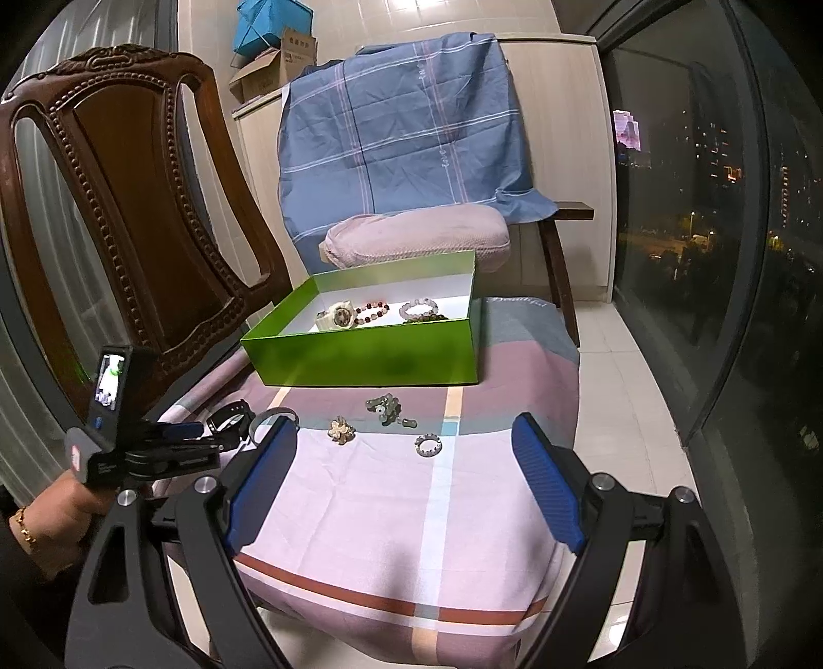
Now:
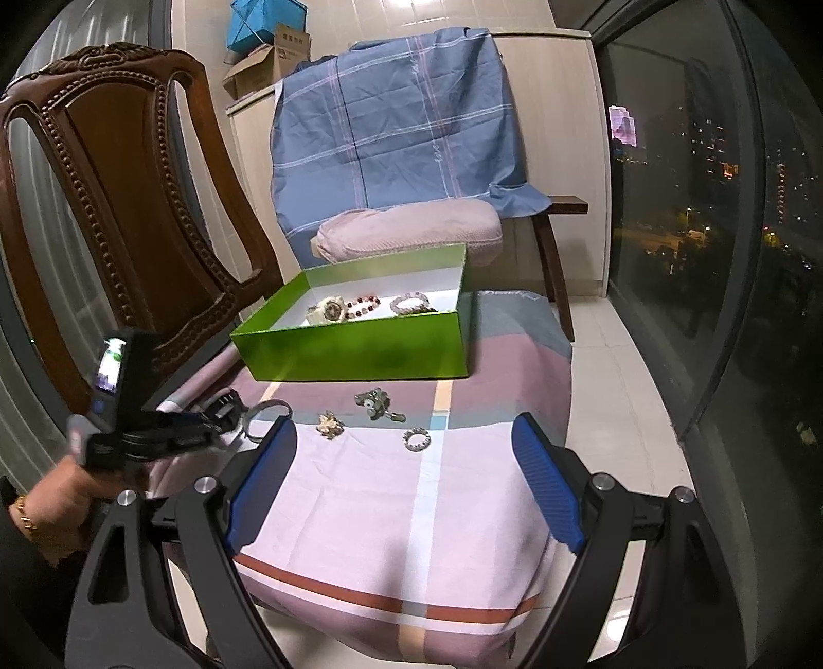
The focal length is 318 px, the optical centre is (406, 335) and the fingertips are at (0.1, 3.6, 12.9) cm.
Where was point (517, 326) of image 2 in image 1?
[526, 332]
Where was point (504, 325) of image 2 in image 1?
[513, 331]
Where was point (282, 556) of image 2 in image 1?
[293, 559]
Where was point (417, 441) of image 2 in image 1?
[428, 447]
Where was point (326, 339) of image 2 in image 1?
[335, 345]
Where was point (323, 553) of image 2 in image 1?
[332, 555]
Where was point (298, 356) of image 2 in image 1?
[307, 361]
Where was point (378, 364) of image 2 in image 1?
[388, 370]
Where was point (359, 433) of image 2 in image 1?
[370, 438]
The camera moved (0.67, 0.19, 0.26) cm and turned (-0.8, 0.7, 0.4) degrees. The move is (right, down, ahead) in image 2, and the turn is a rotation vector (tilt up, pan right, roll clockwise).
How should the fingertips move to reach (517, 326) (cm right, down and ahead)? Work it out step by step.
Match in image 1: (526, 332)
Lens distortion: small
Corrected for the turn = (526, 332) rotated by (0.8, -0.7, -0.4) degrees = (522, 327)
Parallax in x = 522 − 517 = 5 px, too small to triangulate
Estimated depth ≈ 35.0 cm
Right of the camera ≈ 12.8 cm
Down from the camera ≈ -1.1 cm
Offset = (right, down, depth) − fingertips = (12.8, -1.1, 35.0) − (0.1, 3.6, 12.9) = (12.7, -4.7, 22.1) cm
Between the fingers? no
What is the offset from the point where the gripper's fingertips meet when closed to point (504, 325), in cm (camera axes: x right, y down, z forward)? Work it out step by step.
Match in image 1: (513, 331)
Lens distortion: small
Corrected for the turn = (513, 331) rotated by (0.8, -0.7, -0.4) degrees = (509, 326)
Parallax in x = 509 − 504 = 5 px, too small to triangulate
Estimated depth ≈ 35.7 cm
Right of the camera ≈ 11.5 cm
Down from the camera ≈ -1.2 cm
Offset = (right, down, depth) − fingertips = (11.5, -1.2, 35.7) − (0.1, 3.6, 12.9) = (11.4, -4.8, 22.8) cm
Between the fingers? no
